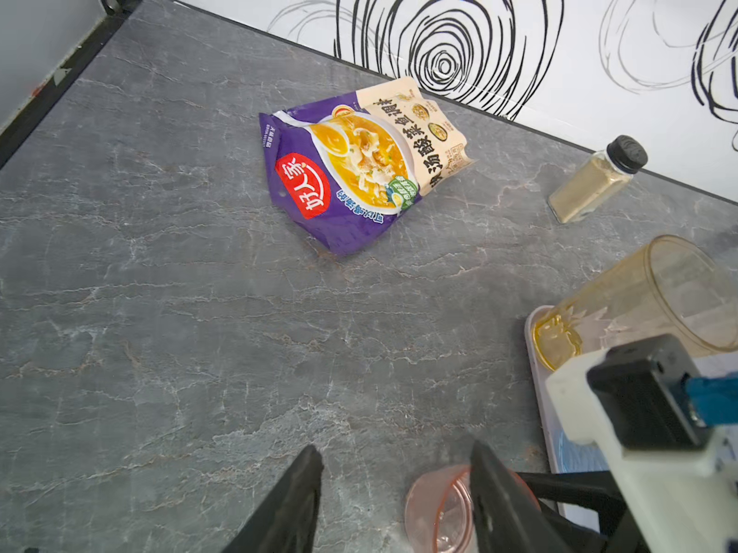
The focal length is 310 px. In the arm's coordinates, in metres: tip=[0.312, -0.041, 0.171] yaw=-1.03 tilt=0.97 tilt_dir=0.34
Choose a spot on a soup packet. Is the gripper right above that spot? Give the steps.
Soup packet: pixel (361, 150)
Where the gripper would land: (331, 455)
Error right in the picture ≈ 0.004 m
Error up in the picture ≈ 0.279 m
Picture right, in the arm's axes = (cos(yaw), sin(yaw)) = (cos(-1.03), sin(-1.03)) = (0.515, -0.857)
Picture up, in the arm's axes = (-sin(yaw), cos(yaw)) = (0.857, 0.515)
Move = error right × picture right + error up × picture up = 0.004 × (0.515, -0.857) + 0.279 × (0.857, 0.515) = (0.241, 0.140) m
New position = tip + move = (0.312, -0.041) + (0.241, 0.140) = (0.553, 0.099) m
Distance to move = √(0.241² + 0.140²) = 0.279 m
Lined up (within 0.02 m)? 0.279 ≥ 0.02, so no
